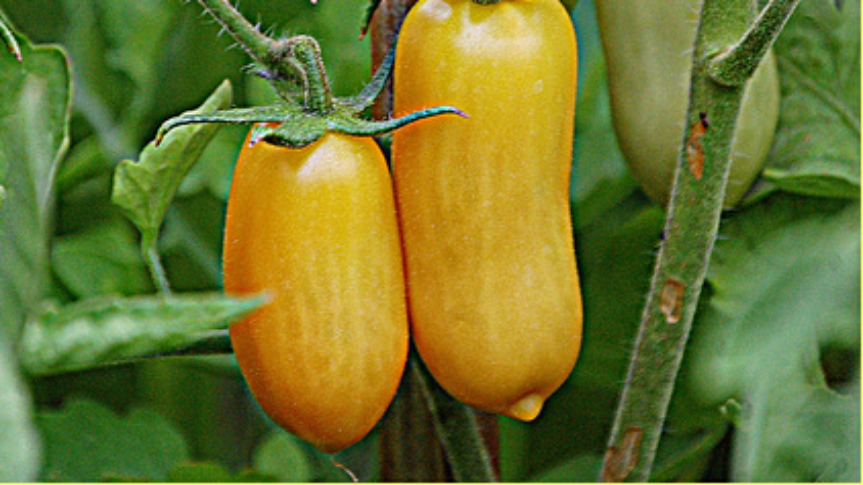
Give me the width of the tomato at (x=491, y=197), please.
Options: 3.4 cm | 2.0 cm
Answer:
3.4 cm
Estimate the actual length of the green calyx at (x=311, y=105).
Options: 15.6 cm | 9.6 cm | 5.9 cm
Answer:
5.9 cm
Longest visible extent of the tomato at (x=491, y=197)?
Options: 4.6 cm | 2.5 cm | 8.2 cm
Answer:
8.2 cm
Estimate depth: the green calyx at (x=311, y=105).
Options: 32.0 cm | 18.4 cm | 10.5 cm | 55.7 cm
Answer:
32.0 cm
